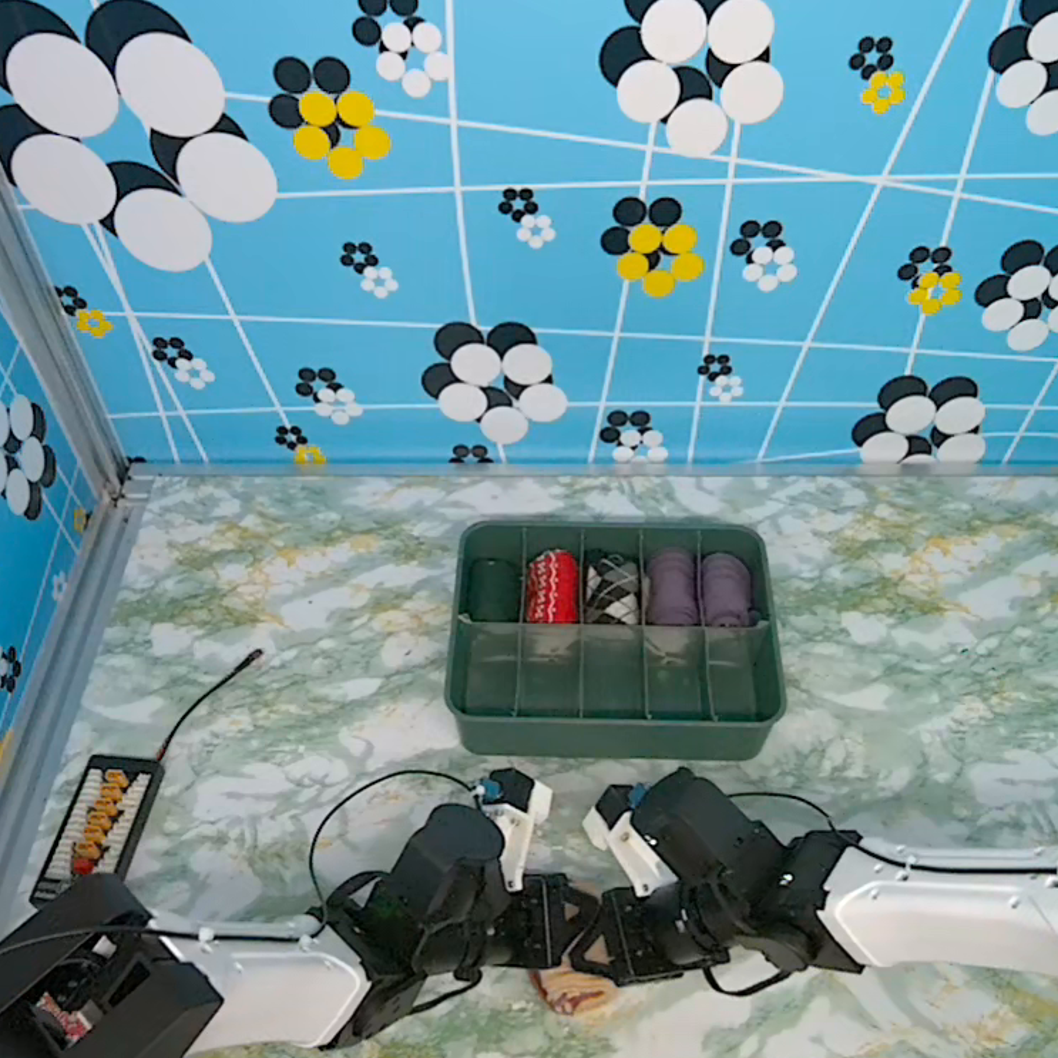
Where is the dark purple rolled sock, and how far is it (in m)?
(725, 577), 1.046 m
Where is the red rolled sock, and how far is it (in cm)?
(554, 577), 104.9 cm
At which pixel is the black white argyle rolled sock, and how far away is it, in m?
(611, 580), 1.044 m
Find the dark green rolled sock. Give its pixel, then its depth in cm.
(494, 585), 105.0 cm
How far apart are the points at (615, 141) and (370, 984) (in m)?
0.739
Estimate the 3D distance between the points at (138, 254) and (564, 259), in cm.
42.6
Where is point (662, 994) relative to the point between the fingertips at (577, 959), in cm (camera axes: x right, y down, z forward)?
7.0, 3.0, 0.2
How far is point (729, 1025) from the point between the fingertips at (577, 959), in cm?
13.1
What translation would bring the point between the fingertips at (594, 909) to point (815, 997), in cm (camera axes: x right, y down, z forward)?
17.8, 6.6, -1.7
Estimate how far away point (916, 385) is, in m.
1.177
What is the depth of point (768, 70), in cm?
91.3
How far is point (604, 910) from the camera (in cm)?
77.3
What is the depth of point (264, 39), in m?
0.900
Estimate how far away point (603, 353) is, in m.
1.155
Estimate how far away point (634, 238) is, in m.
1.046
